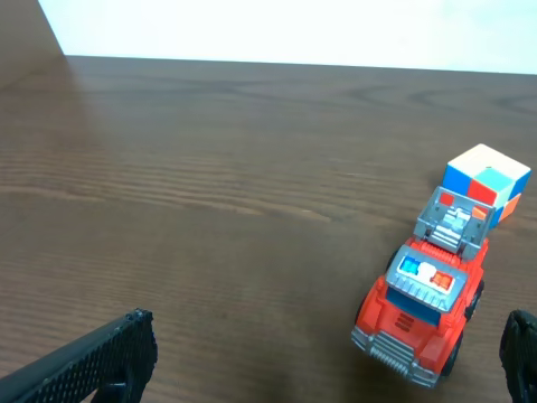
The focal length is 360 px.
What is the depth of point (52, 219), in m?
0.334
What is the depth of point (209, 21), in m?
0.571
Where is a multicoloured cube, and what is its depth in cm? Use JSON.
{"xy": [484, 175], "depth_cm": 29.4}
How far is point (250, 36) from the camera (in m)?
0.579
